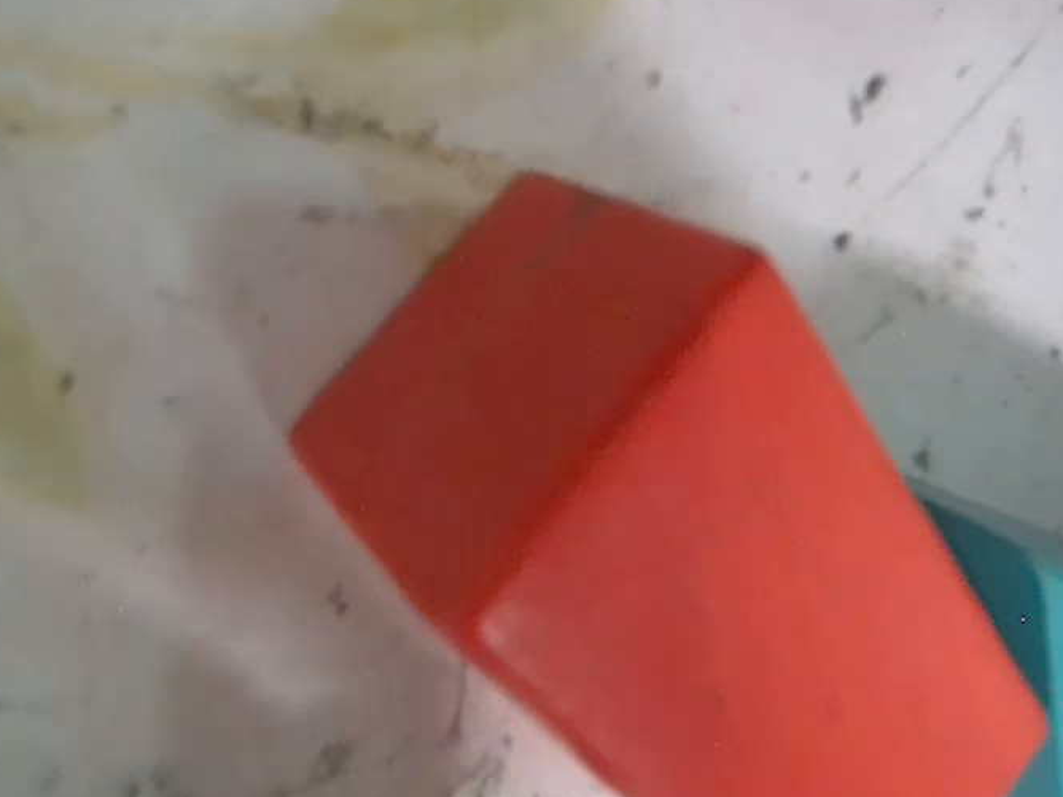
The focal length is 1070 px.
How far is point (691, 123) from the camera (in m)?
0.096
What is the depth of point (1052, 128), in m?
0.119
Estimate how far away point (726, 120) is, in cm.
9.7
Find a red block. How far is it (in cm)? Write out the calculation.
Location: (607, 466)
Edge pixels: (552, 729), (852, 397)
Span in pixels = √((852 - 552)² + (729 - 397)²) = 447 px
Actual span ≈ 2.8 cm
Distance = focal length × actual span / span in pixels = 1070 × 2.8 / 447 = 6.7 cm
